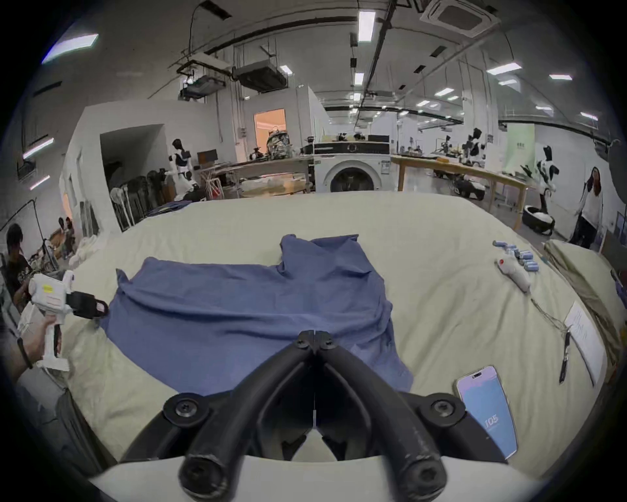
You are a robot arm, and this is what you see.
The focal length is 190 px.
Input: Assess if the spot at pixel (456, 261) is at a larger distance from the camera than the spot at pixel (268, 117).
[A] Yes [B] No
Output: B
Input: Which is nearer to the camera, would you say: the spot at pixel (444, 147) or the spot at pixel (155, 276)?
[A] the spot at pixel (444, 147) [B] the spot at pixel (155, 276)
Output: B
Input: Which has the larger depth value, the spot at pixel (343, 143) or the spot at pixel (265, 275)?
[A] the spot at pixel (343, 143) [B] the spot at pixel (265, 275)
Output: A
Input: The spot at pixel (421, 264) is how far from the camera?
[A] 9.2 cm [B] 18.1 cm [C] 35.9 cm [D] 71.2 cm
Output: C
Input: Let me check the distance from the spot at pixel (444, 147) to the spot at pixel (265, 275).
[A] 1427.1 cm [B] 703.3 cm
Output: B
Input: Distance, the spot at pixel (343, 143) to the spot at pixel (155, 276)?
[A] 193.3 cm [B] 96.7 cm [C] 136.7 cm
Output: C
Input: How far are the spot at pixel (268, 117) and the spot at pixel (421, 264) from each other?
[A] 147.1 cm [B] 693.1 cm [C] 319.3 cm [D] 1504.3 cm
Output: B
